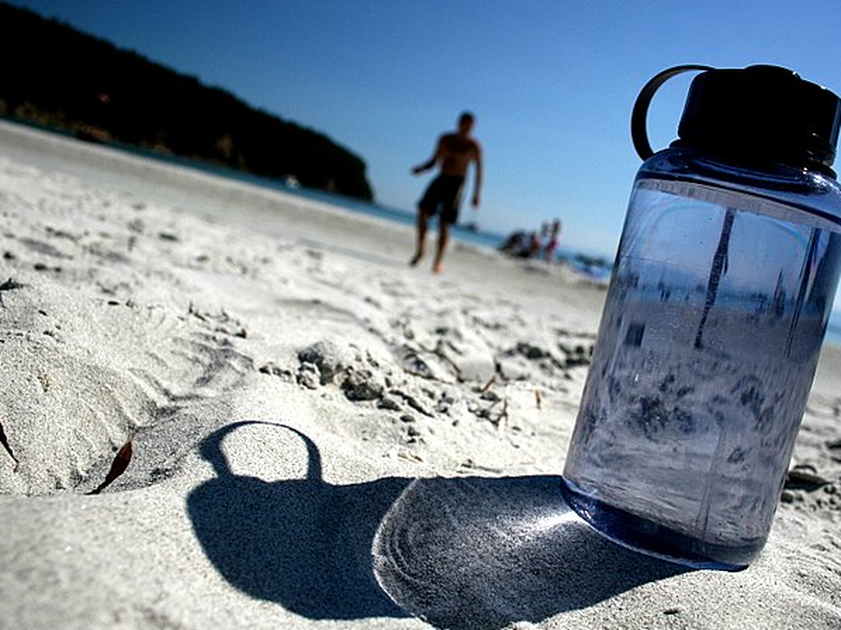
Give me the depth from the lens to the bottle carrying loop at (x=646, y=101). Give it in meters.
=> Depth: 0.32 m.
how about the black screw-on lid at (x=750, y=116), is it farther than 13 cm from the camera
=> yes
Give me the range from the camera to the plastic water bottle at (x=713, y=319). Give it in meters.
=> Depth: 0.28 m.
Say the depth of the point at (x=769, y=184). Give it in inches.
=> Depth: 11 in.
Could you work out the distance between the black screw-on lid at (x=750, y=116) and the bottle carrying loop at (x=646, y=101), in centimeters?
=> Looks like 7 cm.
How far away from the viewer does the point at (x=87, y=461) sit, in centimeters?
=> Approximately 27 cm.
